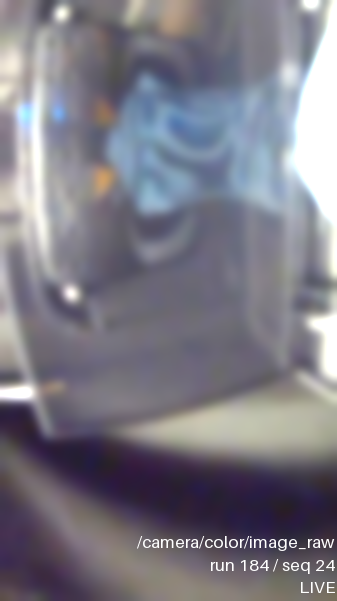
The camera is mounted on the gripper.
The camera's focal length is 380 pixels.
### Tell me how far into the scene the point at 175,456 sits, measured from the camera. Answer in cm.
The depth of the point at 175,456 is 35.4 centimeters.

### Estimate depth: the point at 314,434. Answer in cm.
In camera coordinates, the point at 314,434 has a depth of 35.0 centimeters.

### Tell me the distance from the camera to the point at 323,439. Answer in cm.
As far as I can tell, the point at 323,439 is 34.8 centimeters from the camera.

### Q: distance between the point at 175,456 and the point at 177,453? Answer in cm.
Measured in 3D, the distance from the point at 175,456 to the point at 177,453 is 0.4 centimeters.

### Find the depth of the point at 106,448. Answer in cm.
The camera sees the point at 106,448 at a depth of 35.7 centimeters.

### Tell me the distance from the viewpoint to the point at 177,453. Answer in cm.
Relative to the camera, the point at 177,453 sits at a depth of 35.6 centimeters.

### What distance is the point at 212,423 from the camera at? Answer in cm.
Along the camera's viewing axis, the point at 212,423 is 37.5 centimeters out.

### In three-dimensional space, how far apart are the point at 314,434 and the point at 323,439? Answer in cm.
Measured in 3D, the distance from the point at 314,434 to the point at 323,439 is 1.5 centimeters.

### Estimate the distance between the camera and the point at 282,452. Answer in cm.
From where the picture was taken, the point at 282,452 is about 34.3 centimeters away.

